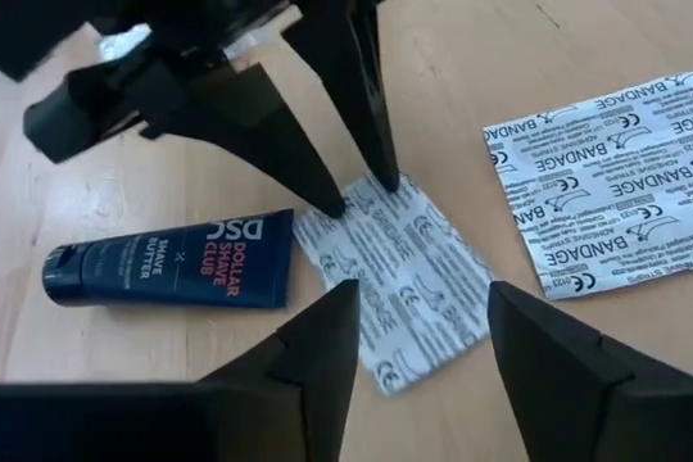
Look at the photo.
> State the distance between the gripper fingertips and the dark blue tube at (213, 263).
4.1 inches
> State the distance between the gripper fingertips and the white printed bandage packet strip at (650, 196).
3.9 inches
